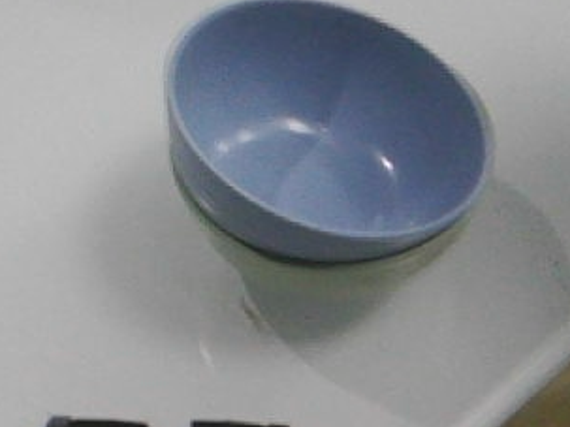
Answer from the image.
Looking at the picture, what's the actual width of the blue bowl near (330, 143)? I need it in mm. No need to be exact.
128 mm
